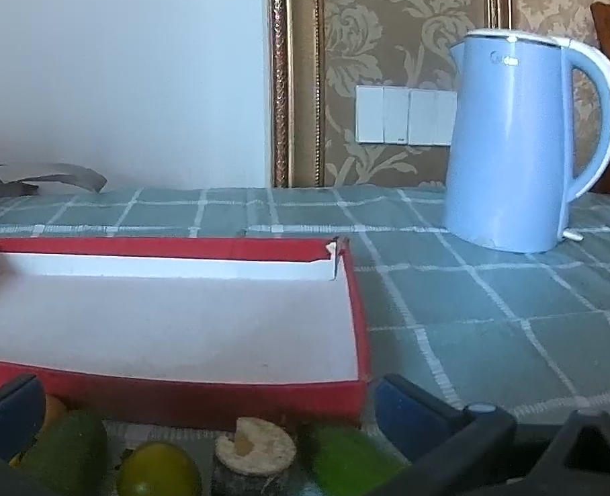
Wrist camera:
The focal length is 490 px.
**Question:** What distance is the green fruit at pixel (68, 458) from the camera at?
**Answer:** about 18.2 centimeters

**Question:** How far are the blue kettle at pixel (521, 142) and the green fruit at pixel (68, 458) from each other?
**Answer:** about 50.2 centimeters

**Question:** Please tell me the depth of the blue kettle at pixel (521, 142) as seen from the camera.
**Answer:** about 49.7 centimeters

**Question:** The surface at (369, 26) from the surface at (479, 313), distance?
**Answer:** about 52.1 centimeters

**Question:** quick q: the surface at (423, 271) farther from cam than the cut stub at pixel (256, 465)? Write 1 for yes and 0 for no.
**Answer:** 1

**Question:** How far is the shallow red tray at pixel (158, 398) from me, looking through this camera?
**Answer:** about 23.4 centimeters

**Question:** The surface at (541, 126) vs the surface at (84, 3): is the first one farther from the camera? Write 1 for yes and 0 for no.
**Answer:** 0

